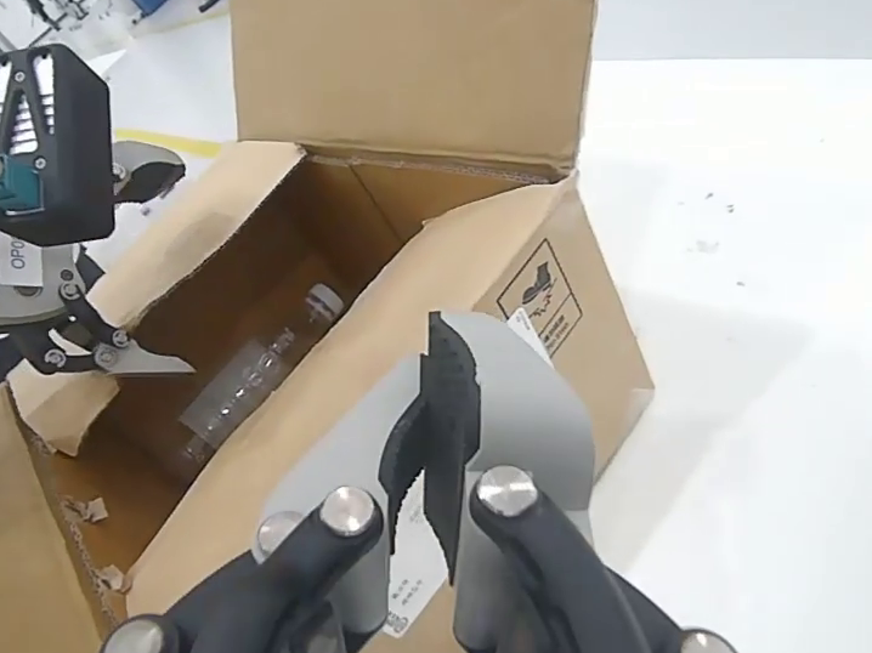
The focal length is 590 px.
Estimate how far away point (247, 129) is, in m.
0.410
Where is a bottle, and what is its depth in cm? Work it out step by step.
Position in the image: (259, 368)
Edge pixels: (176, 457), (331, 289)
Span in pixels = sqrt((331 - 176)**2 + (457 - 289)**2) = 229 px
Actual span ~ 16.8 cm
Distance from the camera = focal length * actual span / span in pixels = 590 * 16.8 / 229 = 43.3 cm
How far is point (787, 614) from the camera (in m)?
0.243
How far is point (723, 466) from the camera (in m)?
0.292
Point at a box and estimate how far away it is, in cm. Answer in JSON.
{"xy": [422, 128], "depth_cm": 27.4}
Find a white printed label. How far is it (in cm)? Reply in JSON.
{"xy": [415, 565], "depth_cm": 24.4}
